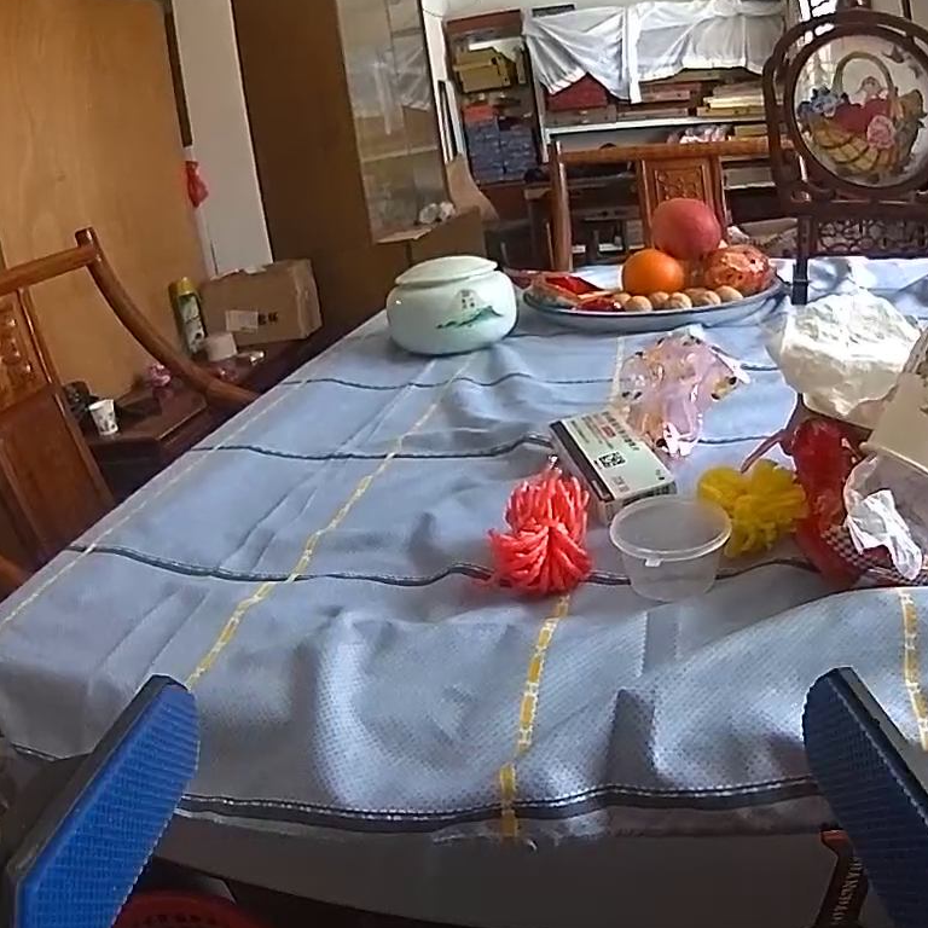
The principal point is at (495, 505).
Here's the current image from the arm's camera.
> Using the camera axes x right, y down, z forward, what are the x, y, z coordinates of the red frilly ball in centimetres?
(1.9, 3.1, 34.6)
> Please state where the framed round screen is relative to the camera as three numbers (x, y, z) in centimetres, using axes x right, y down, z forward.
(44.0, -39.9, 75.3)
> Express the location of the ceramic jar relative to the camera as a 3D vector in centimetres, with the axes being x right, y down, z forward.
(-5.4, -16.4, 73.6)
